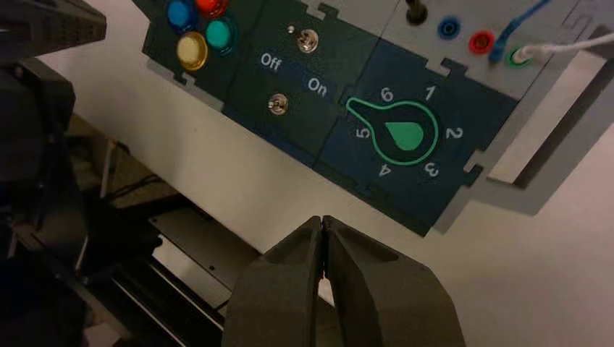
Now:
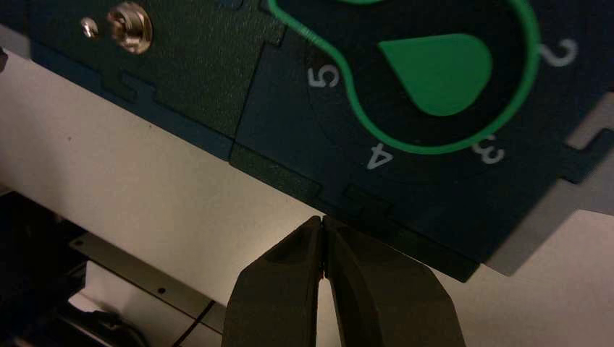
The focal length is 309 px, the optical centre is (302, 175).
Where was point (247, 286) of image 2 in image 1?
on the gripper
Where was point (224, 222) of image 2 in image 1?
[290, 194]
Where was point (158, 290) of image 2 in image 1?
[210, 267]
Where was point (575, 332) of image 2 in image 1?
[527, 290]
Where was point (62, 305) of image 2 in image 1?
[147, 255]
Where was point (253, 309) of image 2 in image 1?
on the gripper
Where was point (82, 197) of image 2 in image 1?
[190, 170]
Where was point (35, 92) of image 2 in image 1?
[182, 97]
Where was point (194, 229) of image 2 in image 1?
[267, 198]
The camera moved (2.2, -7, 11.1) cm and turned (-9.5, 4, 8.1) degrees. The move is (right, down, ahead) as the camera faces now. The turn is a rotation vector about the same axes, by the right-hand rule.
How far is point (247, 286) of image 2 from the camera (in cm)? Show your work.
In image 1: it moves with the camera, so can't triangulate
Depth ≈ 7.5 cm
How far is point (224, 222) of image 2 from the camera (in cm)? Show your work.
In image 1: (290, 194)
Lens distortion: small
With the camera's turn undone = (290, 194) rotated by (9.5, -4, -8.1) degrees = (267, 146)
Disparity in y = 146 − 222 = -76 px
Pixels from centre = 146 − 175 = -29 px
Depth = (focal length × move down − pixels from centre × move ahead) / disparity = (309 × (-7) − (-29) × 11.1) / (-76) = (-2163 − (-321.9)) / (-76) = -1841.1 / (-76) = 24.2 cm
